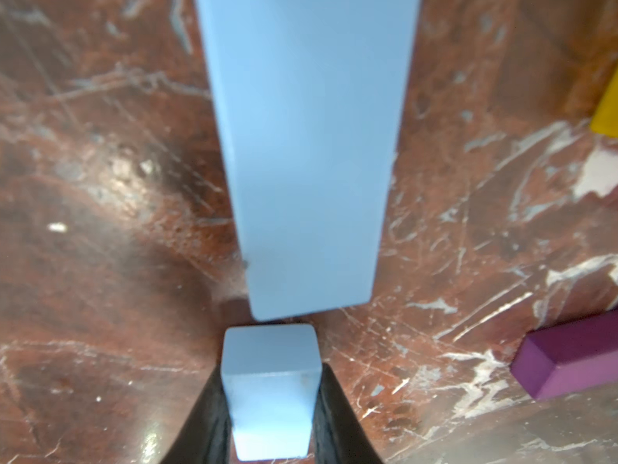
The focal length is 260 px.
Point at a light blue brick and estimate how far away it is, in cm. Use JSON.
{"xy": [268, 401], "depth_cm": 8.2}
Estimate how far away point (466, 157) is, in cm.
6.4
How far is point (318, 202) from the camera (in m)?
0.048
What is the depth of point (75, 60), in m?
0.045
